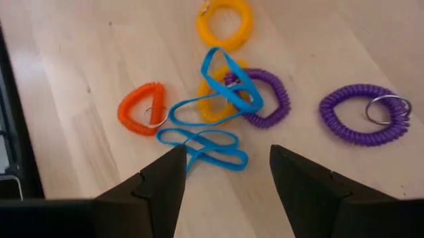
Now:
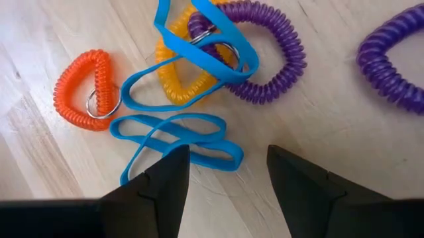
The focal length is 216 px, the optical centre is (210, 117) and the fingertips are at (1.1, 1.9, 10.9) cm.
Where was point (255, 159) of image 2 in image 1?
[256, 165]
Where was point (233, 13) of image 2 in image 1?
[251, 74]
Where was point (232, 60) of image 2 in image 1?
[248, 100]
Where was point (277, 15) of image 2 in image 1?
[276, 79]
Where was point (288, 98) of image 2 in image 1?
[278, 128]
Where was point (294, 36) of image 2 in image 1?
[284, 91]
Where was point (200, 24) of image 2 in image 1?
[232, 78]
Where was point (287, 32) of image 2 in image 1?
[280, 89]
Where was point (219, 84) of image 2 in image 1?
[239, 113]
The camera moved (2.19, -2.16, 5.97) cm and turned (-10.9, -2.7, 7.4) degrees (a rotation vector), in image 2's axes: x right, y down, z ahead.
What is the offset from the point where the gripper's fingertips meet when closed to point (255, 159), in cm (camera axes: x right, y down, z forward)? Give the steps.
Match in image 1: (256, 165)
Lens distortion: small
Corrected for the turn = (256, 165) rotated by (10.9, 2.7, -7.4) degrees = (269, 117)
Parallax in y = 117 - 159 = -42 px
Pixels from centre = 117 - 117 = 0 px
Depth = (focal length * move down - pixels from centre * move ahead) / parallax = (216 * (-2.16) - 0 * 5.97) / (-42) = (-466.56 - 0) / (-42) = -466.56 / (-42) = 11.1 cm
Right of the camera = (x - centre x) * depth / focal length = (255 - 210) * 11.1 / 216 = 2.3 cm
Down from the camera = (y - centre y) * depth / focal length = (159 - 117) * 11.1 / 216 = 2.2 cm
From the fingertips = (right, down, depth) - fingertips = (2.3, 2.2, 11.1) - (1.1, 1.9, 10.9) = (1.2, 0.3, 0.2) cm
Would the fingertips close on that exact spot? yes
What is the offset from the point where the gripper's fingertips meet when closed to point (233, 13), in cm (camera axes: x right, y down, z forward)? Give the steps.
Match in image 1: (251, 74)
Lens distortion: small
Corrected for the turn = (251, 74) rotated by (10.9, 2.7, -7.4) degrees = (255, 22)
Parallax in x = 255 - 233 = 22 px
Pixels from centre = 255 - 210 = 45 px
Depth = (focal length * move right - pixels from centre * move ahead) / parallax = (216 * 2.19 - 45 * 5.97) / 22 = (473.04 - 268.65) / 22 = 204.39 / 22 = 9.3 cm
Right of the camera = (x - centre x) * depth / focal length = (233 - 210) * 9.3 / 216 = 1.0 cm
Down from the camera = (y - centre y) * depth / focal length = (13 - 117) * 9.3 / 216 = -4.5 cm
From the fingertips = (right, down, depth) - fingertips = (1.0, -4.5, 9.3) - (1.1, 1.9, 10.9) = (-0.1, -6.4, -1.6) cm
Would the fingertips close on that exact spot? no
